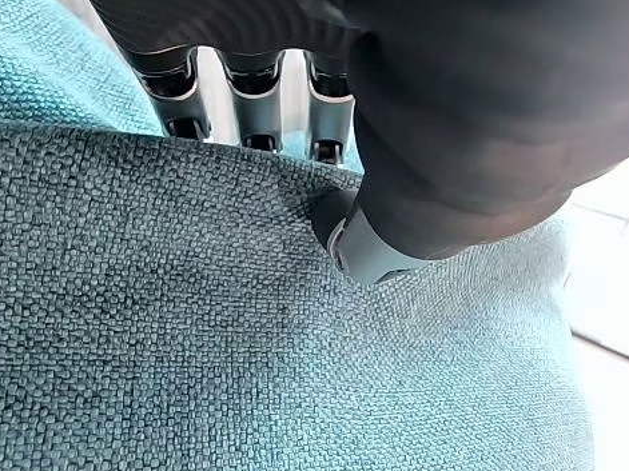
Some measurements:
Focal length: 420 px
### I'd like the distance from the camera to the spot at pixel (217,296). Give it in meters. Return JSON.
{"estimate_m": 0.10}

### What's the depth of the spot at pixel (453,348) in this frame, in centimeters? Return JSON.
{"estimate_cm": 14}

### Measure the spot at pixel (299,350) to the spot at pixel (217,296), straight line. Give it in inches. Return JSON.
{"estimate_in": 1}

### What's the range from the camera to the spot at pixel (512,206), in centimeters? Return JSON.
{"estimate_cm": 6}

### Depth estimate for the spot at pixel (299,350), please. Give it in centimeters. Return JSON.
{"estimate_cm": 11}

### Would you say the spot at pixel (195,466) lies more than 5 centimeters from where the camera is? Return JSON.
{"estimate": true}

